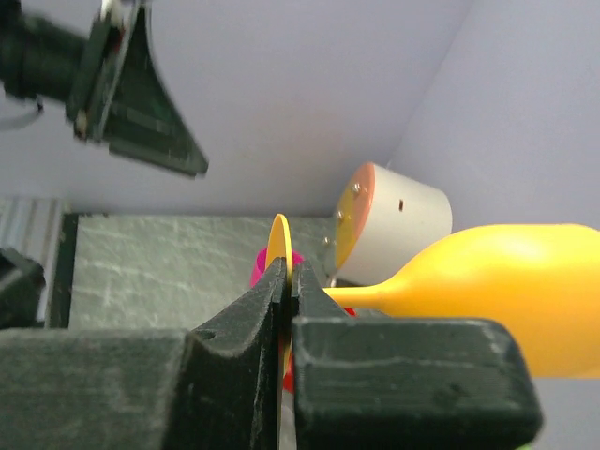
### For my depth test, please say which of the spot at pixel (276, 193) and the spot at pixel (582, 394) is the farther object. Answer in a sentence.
The more distant is the spot at pixel (276, 193).

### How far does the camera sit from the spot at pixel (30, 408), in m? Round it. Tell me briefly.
0.03 metres from the camera.

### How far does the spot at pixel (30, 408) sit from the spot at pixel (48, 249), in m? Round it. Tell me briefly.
About 0.74 metres apart.

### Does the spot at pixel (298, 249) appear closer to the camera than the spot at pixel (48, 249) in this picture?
No

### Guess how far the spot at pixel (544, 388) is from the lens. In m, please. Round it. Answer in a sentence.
It's about 0.62 metres away.

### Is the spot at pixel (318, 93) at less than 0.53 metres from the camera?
No

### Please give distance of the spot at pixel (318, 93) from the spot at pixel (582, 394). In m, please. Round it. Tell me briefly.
0.69 metres or so.

